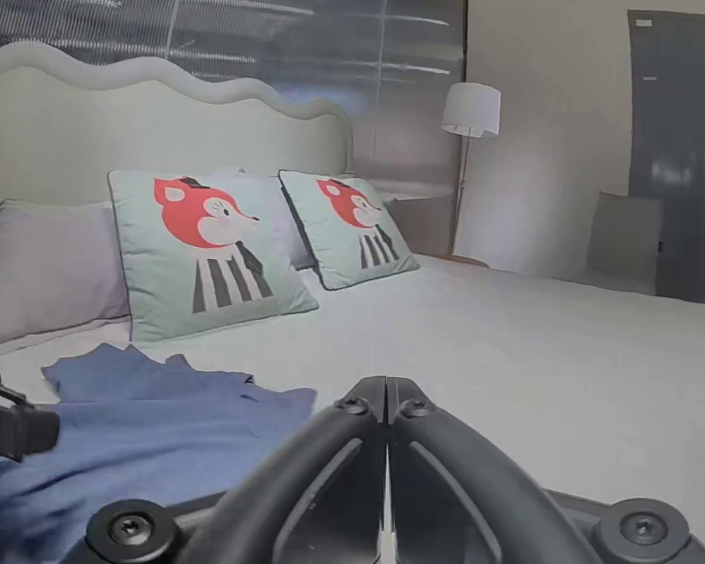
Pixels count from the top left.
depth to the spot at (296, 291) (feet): 3
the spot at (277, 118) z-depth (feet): 4
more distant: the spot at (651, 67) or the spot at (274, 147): spot at (651, 67)
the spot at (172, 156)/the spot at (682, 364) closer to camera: spot at (682, 364)
